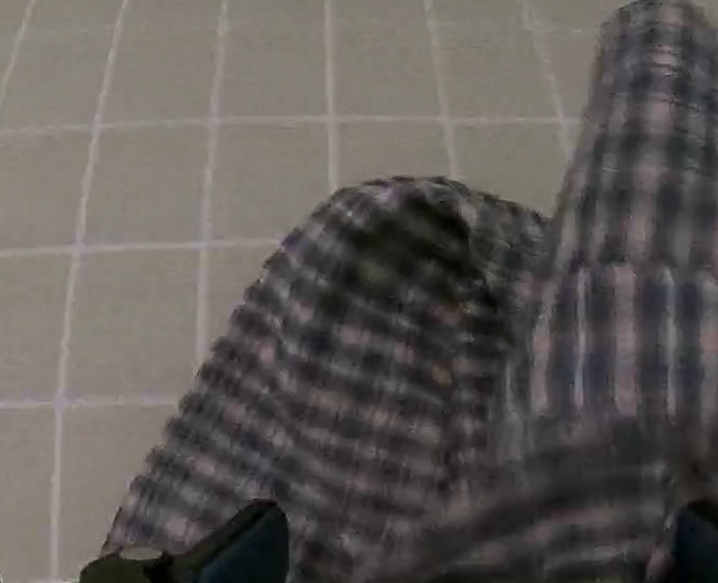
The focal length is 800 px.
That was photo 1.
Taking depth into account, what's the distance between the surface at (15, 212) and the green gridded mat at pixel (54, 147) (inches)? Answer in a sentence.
My estimate is 1.3in.
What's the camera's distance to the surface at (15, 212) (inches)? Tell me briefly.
Depth: 10.9in.
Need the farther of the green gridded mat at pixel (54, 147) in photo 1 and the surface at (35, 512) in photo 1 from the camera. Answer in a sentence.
That would be the green gridded mat at pixel (54, 147) in photo 1.
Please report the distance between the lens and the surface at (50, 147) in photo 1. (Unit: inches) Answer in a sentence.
The camera is 11.5in from the surface at (50, 147) in photo 1.
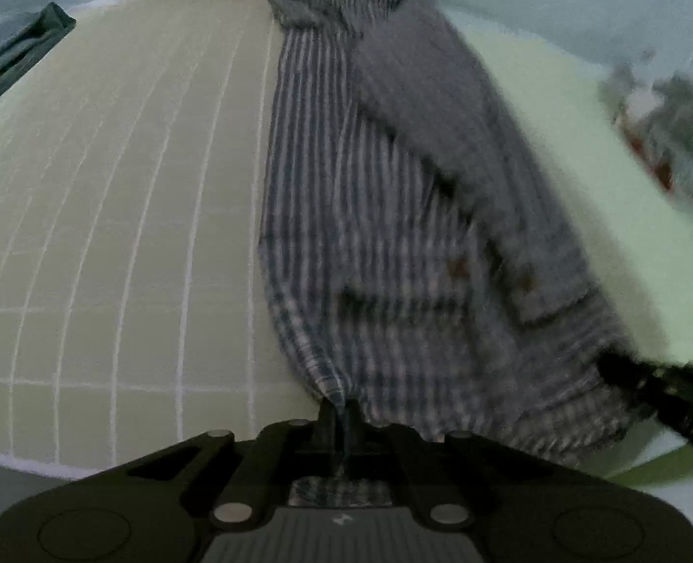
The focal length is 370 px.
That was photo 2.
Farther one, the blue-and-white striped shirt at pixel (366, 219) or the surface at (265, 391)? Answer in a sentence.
The blue-and-white striped shirt at pixel (366, 219) is farther.
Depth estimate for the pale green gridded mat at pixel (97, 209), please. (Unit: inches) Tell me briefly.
Depth: 9.0in.
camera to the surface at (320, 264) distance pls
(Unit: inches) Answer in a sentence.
The surface at (320, 264) sits about 8.7in away.
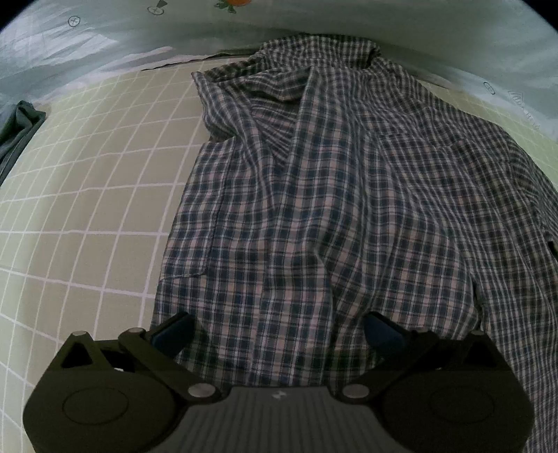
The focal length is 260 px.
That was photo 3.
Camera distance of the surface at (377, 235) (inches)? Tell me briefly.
Around 6.3in.
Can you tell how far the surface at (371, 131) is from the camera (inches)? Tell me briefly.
Roughly 8.9in from the viewpoint.
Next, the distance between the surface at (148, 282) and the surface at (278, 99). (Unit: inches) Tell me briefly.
Just about 7.9in.
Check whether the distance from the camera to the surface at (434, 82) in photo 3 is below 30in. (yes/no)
Yes.
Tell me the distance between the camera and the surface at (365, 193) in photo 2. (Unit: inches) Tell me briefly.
Estimated at 9.9in.
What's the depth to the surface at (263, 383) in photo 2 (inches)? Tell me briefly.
Maybe 7.7in.
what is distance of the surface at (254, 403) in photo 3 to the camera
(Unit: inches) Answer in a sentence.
The camera is 2.1in from the surface at (254, 403) in photo 3.
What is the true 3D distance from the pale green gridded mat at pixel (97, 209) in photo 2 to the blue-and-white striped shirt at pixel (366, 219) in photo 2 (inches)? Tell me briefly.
Straight line: 8.0in.
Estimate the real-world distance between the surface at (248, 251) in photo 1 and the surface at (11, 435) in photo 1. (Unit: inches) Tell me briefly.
Close to 4.1in.
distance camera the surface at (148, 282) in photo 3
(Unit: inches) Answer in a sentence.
I'd say 6.6in.
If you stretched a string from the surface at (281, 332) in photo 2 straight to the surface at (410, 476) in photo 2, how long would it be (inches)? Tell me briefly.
Straight line: 5.7in.
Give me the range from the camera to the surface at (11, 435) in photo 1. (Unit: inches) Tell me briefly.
Approximately 9.4in.
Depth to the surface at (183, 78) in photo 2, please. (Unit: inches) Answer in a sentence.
I'd estimate 12.5in.
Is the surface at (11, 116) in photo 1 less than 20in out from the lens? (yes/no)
Yes.
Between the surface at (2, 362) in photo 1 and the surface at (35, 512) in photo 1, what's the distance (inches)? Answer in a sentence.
That's roughly 2.1in.
